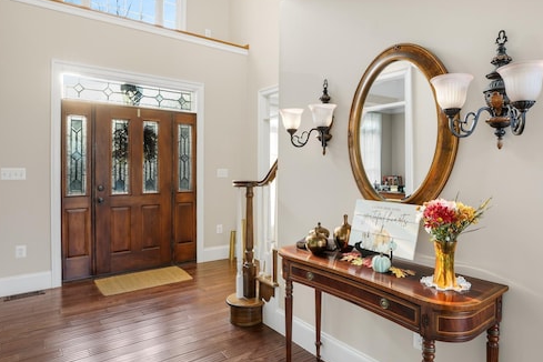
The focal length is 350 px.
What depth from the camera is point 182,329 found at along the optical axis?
9.95ft

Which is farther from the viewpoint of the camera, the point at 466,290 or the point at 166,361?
the point at 166,361

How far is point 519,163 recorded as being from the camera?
1475mm

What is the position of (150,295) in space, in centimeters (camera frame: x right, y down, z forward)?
(-123, 118, 377)

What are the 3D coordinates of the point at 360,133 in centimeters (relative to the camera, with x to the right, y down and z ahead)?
(57, -30, 221)

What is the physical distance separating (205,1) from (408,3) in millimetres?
4193

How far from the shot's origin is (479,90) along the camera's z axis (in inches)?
62.4

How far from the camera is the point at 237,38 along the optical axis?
17.7ft

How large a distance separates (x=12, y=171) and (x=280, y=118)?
293 cm

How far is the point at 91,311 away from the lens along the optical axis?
340 cm

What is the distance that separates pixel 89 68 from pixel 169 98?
3.23 feet

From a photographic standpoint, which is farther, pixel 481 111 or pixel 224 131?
pixel 224 131

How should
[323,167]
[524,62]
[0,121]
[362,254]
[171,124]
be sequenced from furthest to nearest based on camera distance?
[171,124], [0,121], [323,167], [362,254], [524,62]

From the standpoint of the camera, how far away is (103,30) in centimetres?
423

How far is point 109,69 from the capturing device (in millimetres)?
4257

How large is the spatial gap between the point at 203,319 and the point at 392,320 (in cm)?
207

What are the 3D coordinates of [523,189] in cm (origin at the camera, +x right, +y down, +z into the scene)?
(109, 4, 147)

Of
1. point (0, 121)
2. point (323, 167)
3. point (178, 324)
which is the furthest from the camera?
point (0, 121)

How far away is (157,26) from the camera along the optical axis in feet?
14.9

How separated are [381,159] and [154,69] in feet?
11.6

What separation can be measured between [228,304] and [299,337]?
81 centimetres

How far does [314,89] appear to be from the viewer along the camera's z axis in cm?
257
